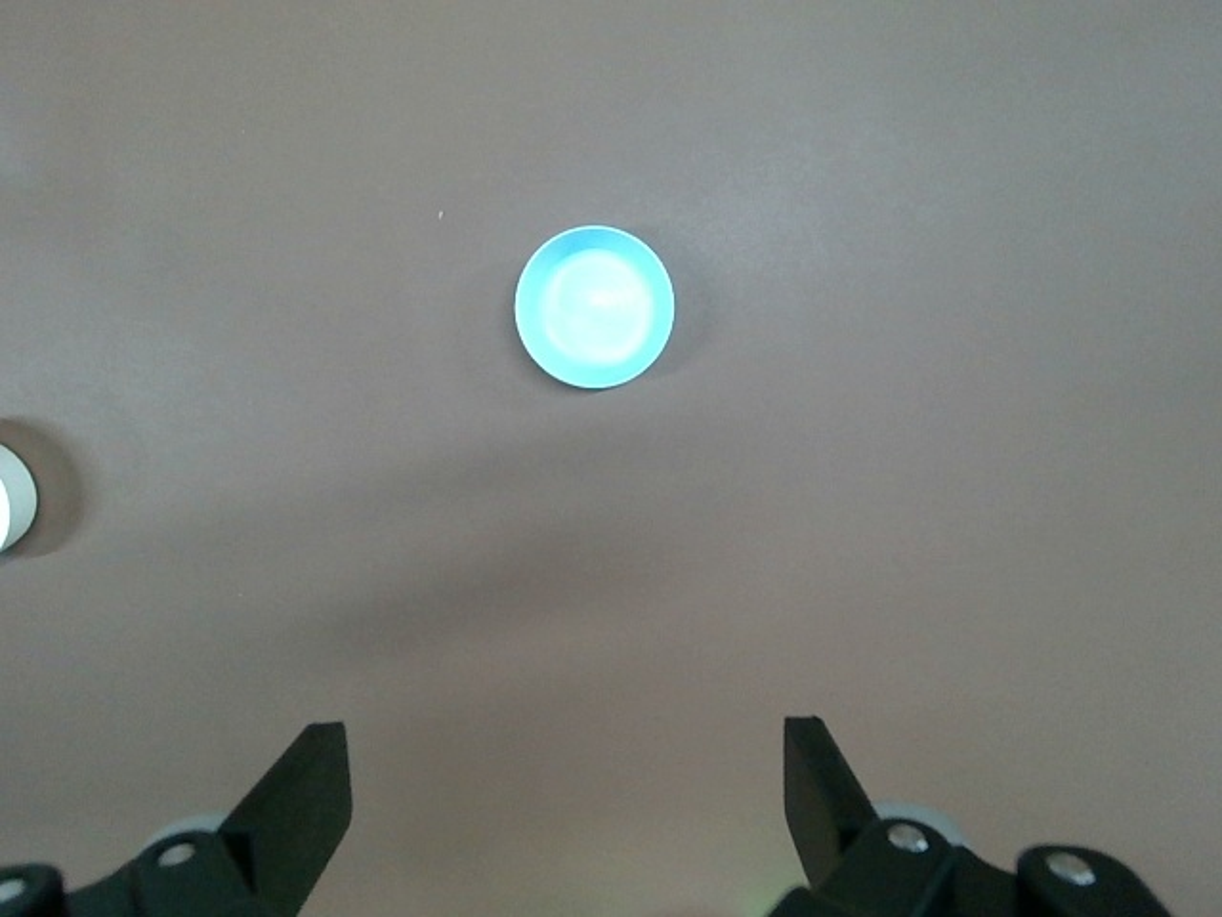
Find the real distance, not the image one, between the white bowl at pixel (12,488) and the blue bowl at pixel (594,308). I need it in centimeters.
about 50.5 cm
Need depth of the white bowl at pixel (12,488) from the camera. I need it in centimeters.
about 60.7 cm
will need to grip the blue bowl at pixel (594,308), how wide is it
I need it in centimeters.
about 12.5 cm
